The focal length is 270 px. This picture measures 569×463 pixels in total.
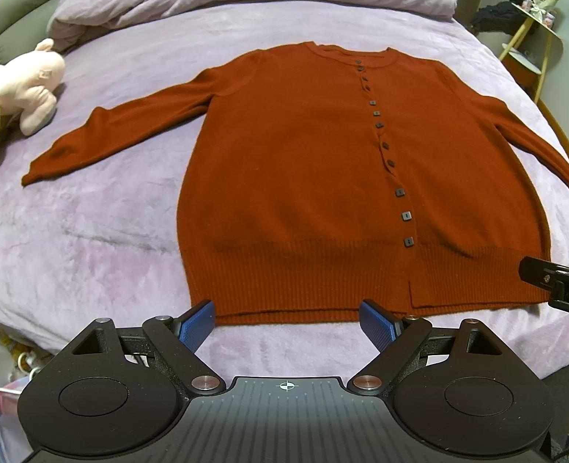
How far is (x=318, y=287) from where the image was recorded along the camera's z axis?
0.254m

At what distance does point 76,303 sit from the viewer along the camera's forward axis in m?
0.249

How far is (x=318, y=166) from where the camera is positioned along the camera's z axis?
30.4cm

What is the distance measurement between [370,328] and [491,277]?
0.765 feet

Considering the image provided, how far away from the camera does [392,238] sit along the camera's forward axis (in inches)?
10.41

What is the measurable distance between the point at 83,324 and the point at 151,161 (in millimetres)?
229

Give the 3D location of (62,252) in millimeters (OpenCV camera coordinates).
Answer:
(-296, 25, 275)

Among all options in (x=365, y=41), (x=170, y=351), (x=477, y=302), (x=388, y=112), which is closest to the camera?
(x=170, y=351)

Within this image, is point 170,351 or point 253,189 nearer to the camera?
point 170,351

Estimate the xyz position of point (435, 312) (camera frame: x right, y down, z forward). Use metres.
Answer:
(0.155, 0.082, 0.242)

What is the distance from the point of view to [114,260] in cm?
27.5

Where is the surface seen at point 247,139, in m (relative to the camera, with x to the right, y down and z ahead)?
(-0.047, -0.115, 0.327)

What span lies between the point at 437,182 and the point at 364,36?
1.527ft

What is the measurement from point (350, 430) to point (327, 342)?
0.205m

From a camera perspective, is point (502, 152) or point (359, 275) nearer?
point (359, 275)

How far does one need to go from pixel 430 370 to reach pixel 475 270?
257 millimetres

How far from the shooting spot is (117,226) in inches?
11.41

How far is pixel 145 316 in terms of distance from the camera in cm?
24.8

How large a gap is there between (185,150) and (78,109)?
1.190ft

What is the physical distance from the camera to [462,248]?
0.833 ft

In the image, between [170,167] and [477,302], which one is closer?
[477,302]

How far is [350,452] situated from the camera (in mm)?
38

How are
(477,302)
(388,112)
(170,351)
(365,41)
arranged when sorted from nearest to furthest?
(170,351) < (477,302) < (388,112) < (365,41)
